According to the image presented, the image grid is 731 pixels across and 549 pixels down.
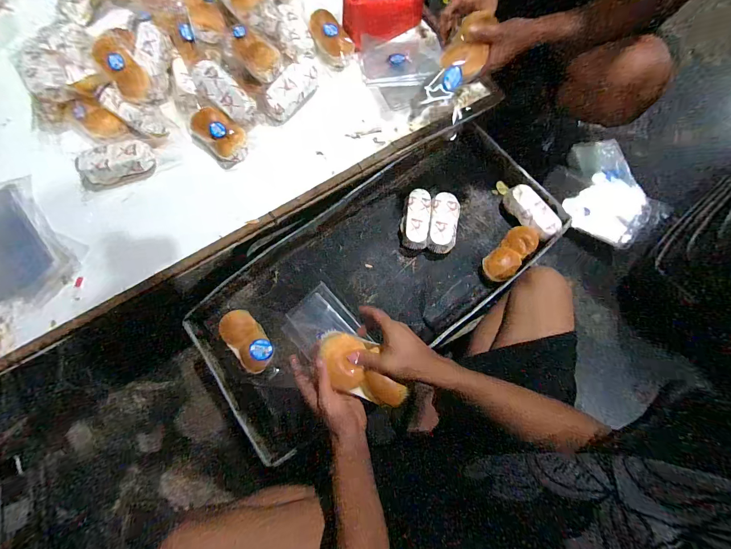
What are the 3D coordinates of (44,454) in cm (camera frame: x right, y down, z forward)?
(-68.9, 38.6, 68.9)

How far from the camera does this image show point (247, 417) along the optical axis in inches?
25.68

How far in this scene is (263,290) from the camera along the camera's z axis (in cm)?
74.9

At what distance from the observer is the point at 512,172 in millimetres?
792

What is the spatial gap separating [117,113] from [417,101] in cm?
63.6

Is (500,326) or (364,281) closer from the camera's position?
(500,326)

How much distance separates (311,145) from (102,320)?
55.0 centimetres

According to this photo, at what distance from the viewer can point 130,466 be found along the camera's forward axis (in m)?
0.77

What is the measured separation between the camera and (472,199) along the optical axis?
0.79 meters

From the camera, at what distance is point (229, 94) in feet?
2.16

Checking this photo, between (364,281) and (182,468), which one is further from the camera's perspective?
(182,468)

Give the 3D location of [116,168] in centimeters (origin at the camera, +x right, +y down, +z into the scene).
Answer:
(-50.3, -21.4, 64.7)

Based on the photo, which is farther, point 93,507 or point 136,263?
point 93,507

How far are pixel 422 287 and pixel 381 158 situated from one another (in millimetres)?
297

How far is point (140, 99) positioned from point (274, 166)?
30.9 cm

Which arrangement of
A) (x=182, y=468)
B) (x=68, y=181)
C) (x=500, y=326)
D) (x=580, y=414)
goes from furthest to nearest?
(x=182, y=468)
(x=68, y=181)
(x=500, y=326)
(x=580, y=414)

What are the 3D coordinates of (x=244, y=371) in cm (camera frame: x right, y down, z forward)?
(-25.5, 20.3, 67.6)

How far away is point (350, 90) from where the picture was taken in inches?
29.10

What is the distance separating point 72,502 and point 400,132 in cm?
108.1

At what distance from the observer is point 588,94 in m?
0.69

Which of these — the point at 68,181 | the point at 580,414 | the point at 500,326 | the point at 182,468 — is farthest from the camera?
the point at 182,468

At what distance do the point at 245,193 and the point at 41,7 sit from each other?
84.7cm

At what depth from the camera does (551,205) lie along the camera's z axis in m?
0.71
